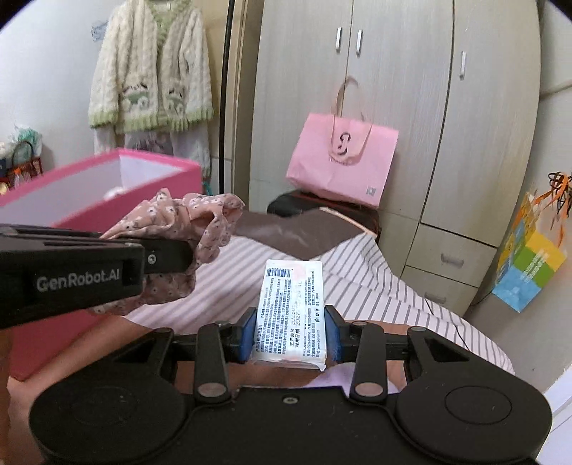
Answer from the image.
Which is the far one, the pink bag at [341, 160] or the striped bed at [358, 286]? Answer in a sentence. The farther one is the pink bag.
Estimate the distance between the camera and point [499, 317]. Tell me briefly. 64.7 cm.
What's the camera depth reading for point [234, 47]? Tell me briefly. Somewhere near 91.5 cm.
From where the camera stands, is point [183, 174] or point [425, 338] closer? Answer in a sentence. Point [425, 338] is closer to the camera.
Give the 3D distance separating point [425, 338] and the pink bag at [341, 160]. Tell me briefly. About 77.5 cm apart.
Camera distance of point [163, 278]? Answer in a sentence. It's about 13.6 cm away.
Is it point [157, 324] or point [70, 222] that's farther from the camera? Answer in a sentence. It's point [157, 324].
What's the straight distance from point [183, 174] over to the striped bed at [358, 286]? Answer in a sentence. The distance is about 22.8 cm.
